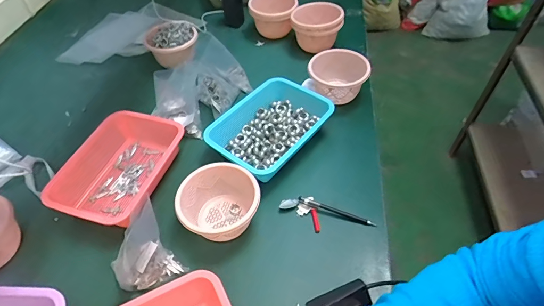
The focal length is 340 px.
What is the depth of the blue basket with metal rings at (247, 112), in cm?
77.8
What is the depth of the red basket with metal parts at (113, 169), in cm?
72.6
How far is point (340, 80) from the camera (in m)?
0.83
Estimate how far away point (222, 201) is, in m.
0.60
